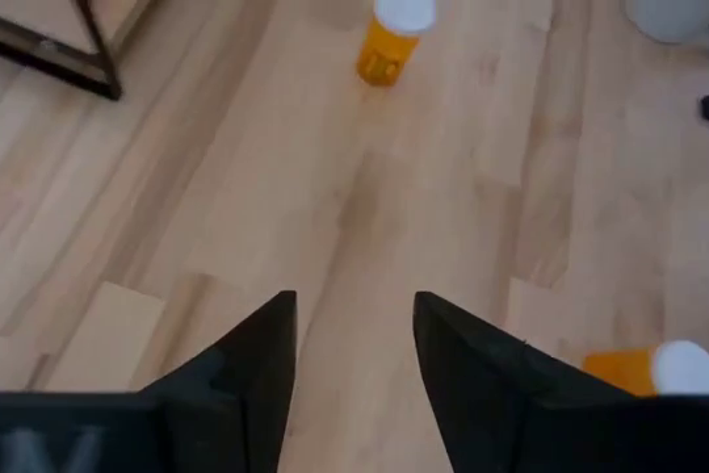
<question>In the gripper frame, how far must I translate up or down so I'm aligned with the orange medicine bottle at pixel <382, 66>? Measure in centimetres. Format: JSON Count down as positive.</question>
<answer>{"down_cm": -7.1}</answer>
<question>How far ahead of your fingertips is the orange medicine bottle at pixel <382, 66>, counting only the way the gripper faces? Measure in centimetres. Format: JSON</question>
<answer>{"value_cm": 27.1}</answer>
<question>Give the straight-line distance between the white cap at pixel <686, 373> and the tool tip. Measure in centimetres. Format: JSON</question>
<answer>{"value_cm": 27.0}</answer>
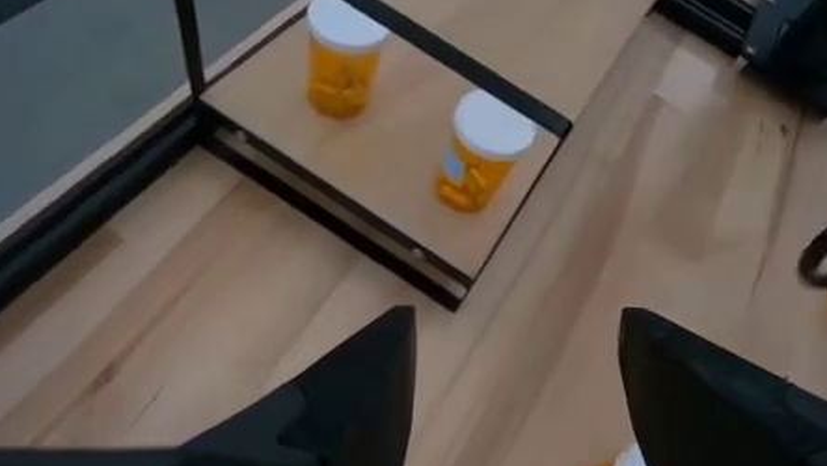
<question>How far ahead of your fingertips is the white cap at pixel <496, 133>, counting only the way the gripper faces? Measure in centimetres. Format: JSON</question>
<answer>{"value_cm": 22.2}</answer>
